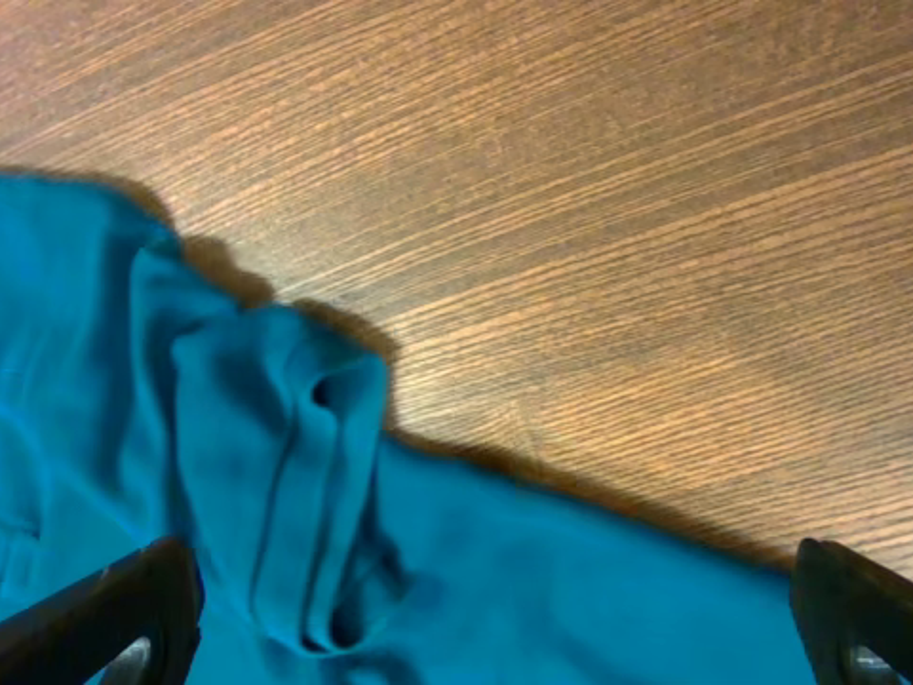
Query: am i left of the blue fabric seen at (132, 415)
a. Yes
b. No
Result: b
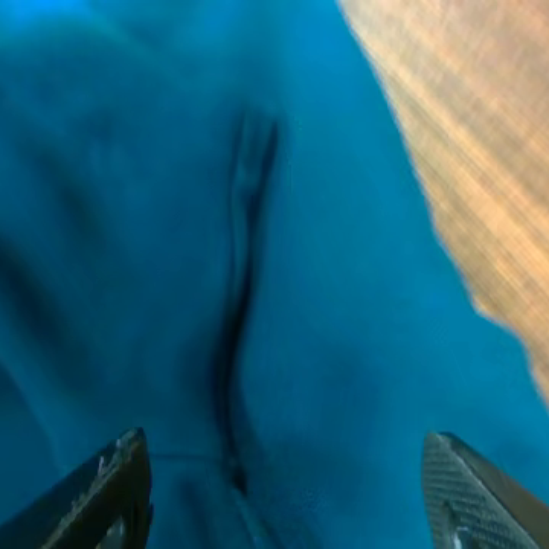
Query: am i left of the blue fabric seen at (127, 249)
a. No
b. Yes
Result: a
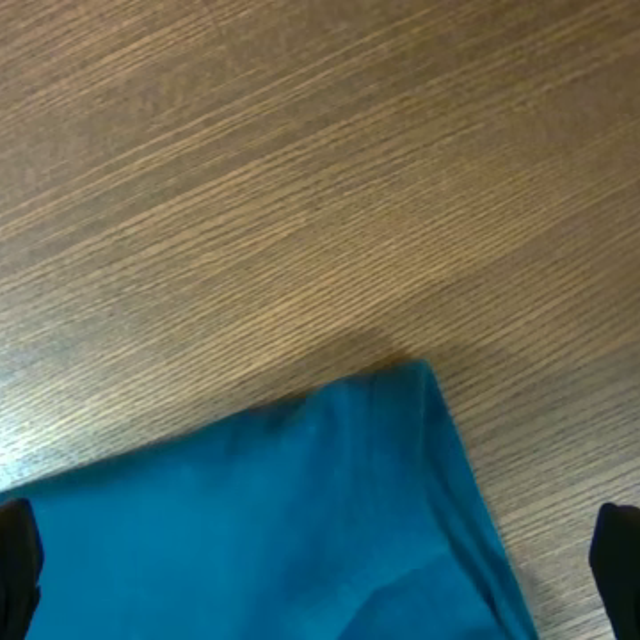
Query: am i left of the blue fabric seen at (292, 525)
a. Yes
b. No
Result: b
